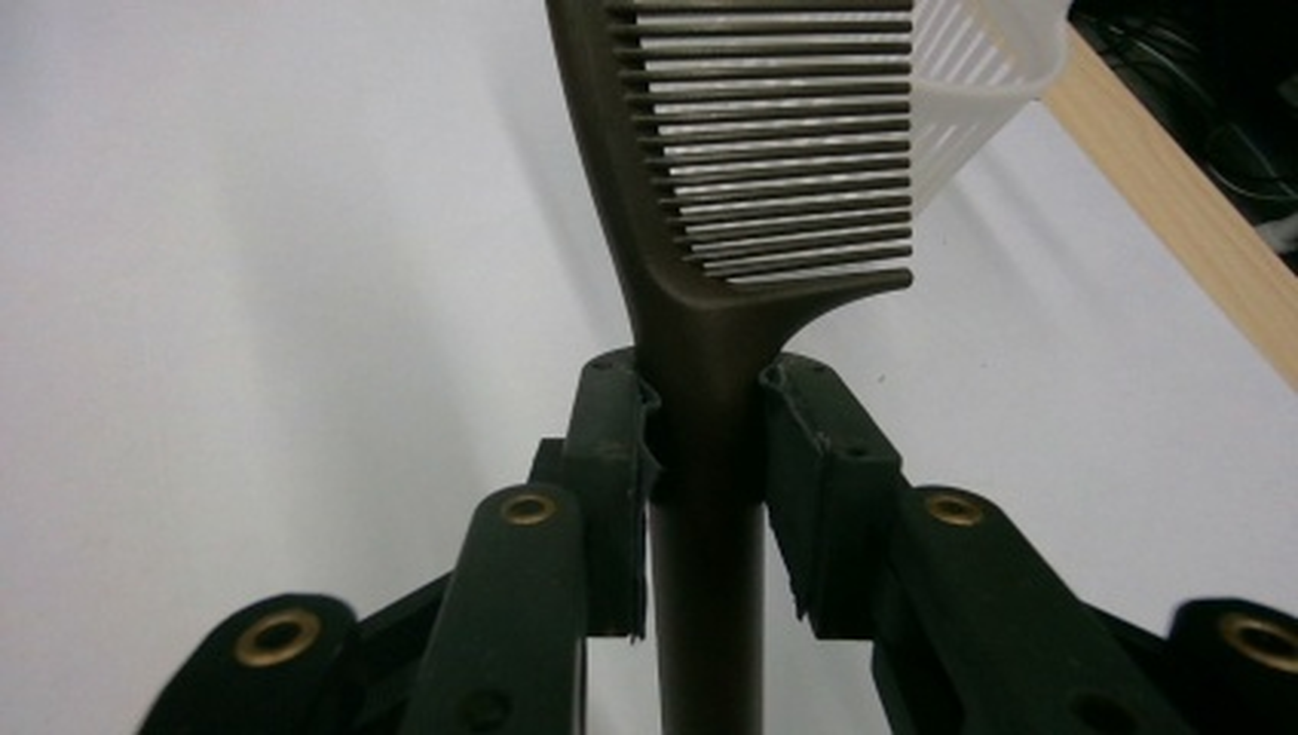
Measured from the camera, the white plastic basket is 200 mm away.
